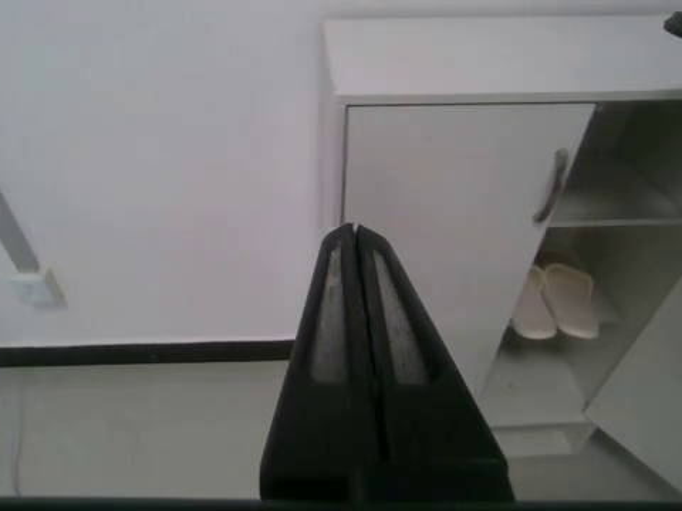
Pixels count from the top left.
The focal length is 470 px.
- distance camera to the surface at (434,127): 470mm
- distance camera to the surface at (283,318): 1079mm
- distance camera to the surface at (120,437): 1004mm
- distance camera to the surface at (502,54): 546mm
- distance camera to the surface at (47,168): 777mm
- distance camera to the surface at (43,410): 1036mm
